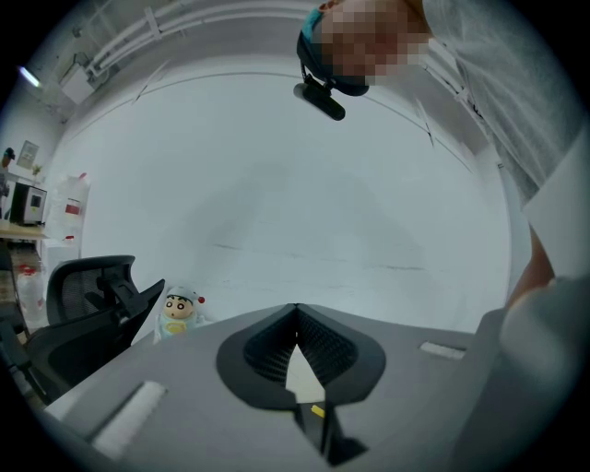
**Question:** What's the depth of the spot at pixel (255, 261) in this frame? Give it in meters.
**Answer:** Estimated at 0.502 m.

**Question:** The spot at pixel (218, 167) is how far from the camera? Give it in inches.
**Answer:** It's about 20.2 in away.

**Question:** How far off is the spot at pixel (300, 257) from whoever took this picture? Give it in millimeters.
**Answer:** The spot at pixel (300, 257) sits about 521 mm away.

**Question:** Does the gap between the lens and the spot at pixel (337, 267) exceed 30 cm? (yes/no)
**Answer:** Yes.

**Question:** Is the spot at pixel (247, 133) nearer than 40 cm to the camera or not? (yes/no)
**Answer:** No.

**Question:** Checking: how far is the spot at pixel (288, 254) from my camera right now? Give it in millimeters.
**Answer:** It's about 517 mm away.

